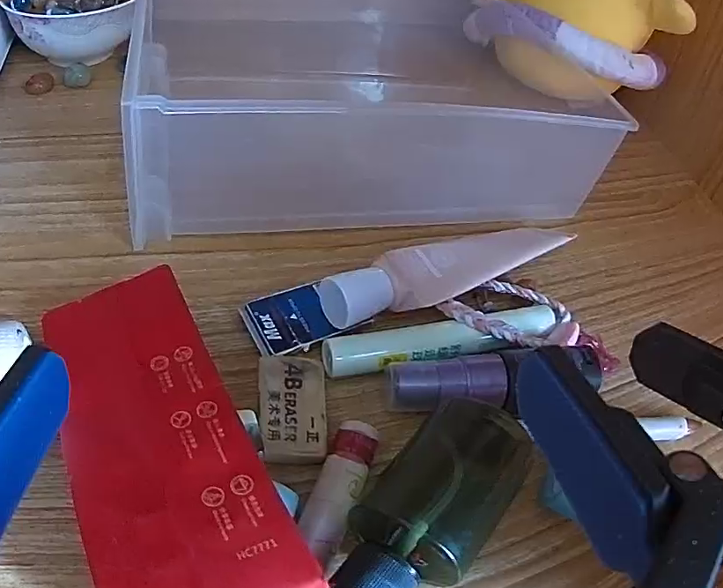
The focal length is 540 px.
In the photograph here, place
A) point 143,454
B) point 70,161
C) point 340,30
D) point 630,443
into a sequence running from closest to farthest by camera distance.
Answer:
point 630,443 → point 143,454 → point 70,161 → point 340,30

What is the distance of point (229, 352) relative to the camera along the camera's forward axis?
0.206 metres

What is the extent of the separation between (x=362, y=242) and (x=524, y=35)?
208mm

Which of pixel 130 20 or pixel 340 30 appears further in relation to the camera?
pixel 340 30

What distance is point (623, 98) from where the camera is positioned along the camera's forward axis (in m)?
0.446

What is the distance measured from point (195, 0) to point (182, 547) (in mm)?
295

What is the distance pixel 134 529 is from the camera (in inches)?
4.82

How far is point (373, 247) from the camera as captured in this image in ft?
0.856

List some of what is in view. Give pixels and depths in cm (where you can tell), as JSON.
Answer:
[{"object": "eraser", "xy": [291, 406], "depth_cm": 18.7}, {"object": "red pouch", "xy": [180, 464], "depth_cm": 13.7}, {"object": "clear plastic bin", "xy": [365, 155]}, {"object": "green dropper bottle", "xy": [434, 482], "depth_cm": 15.1}]

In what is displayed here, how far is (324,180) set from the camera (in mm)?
229

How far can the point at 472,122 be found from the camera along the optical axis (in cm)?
22.1

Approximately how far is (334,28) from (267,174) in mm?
167

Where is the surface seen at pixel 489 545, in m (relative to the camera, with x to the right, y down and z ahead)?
(0.048, 0.093, 0.180)

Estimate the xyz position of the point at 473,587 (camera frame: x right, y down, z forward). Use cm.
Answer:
(4.1, 10.4, 16.8)

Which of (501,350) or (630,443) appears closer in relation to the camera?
(630,443)

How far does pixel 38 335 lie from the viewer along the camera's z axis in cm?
18.6

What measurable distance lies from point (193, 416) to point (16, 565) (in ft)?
0.271

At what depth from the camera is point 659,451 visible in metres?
0.078
